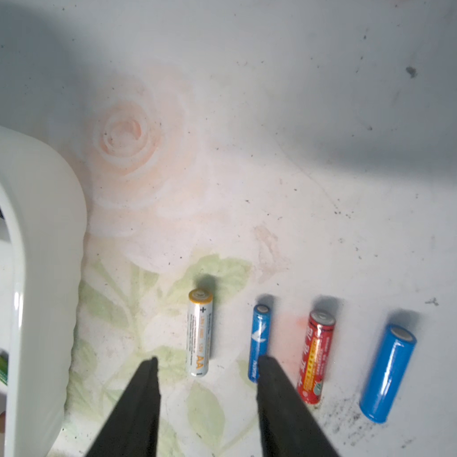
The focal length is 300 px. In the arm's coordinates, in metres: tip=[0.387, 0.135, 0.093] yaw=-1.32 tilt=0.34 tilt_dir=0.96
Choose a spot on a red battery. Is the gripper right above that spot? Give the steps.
Red battery: at (322, 322)
Where the gripper would land: (232, 261)
Offset right in the image ≈ 0.050 m
Offset up in the image ≈ -0.024 m
Image right, in the arm's axes = (cos(yaw), sin(yaw)) = (cos(-1.32), sin(-1.32)) = (0.248, -0.969)
Image up, in the arm's axes = (-sin(yaw), cos(yaw)) = (0.969, 0.248)
Move = offset right * image right + offset up * image up = 0.050 * (0.248, -0.969) + (-0.024) * (0.969, 0.248) = (-0.011, -0.054) m
Target = tip + move = (0.387, 0.135) + (-0.011, -0.054) = (0.376, 0.081) m
Length of the move = sqrt((-0.011)^2 + (-0.054)^2) = 0.055 m
Lined up (within 0.02 m)? 0.055 >= 0.02, so no
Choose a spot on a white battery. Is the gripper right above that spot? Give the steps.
White battery: at (201, 298)
Where the gripper would land: (232, 261)
Offset right in the image ≈ -0.017 m
Offset up in the image ≈ -0.019 m
Image right, in the arm's axes = (cos(yaw), sin(yaw)) = (cos(-1.32), sin(-1.32)) = (0.248, -0.969)
Image up, in the arm's axes = (-sin(yaw), cos(yaw)) = (0.969, 0.248)
Move = offset right * image right + offset up * image up = -0.017 * (0.248, -0.969) + (-0.019) * (0.969, 0.248) = (-0.023, 0.012) m
Target = tip + move = (0.387, 0.135) + (-0.023, 0.012) = (0.364, 0.147) m
Length of the move = sqrt((-0.023)^2 + 0.012^2) = 0.026 m
Lined up (within 0.02 m)? 0.026 >= 0.02, so no
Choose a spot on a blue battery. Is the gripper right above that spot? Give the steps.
Blue battery: at (399, 341)
Where the gripper would land: (232, 261)
Offset right in the image ≈ 0.086 m
Offset up in the image ≈ -0.027 m
Image right, in the arm's axes = (cos(yaw), sin(yaw)) = (cos(-1.32), sin(-1.32)) = (0.248, -0.969)
Image up, in the arm's axes = (-sin(yaw), cos(yaw)) = (0.969, 0.248)
Move = offset right * image right + offset up * image up = 0.086 * (0.248, -0.969) + (-0.027) * (0.969, 0.248) = (-0.005, -0.090) m
Target = tip + move = (0.387, 0.135) + (-0.005, -0.090) = (0.382, 0.045) m
Length of the move = sqrt((-0.005)^2 + (-0.090)^2) = 0.090 m
Lined up (within 0.02 m)? 0.090 >= 0.02, so no
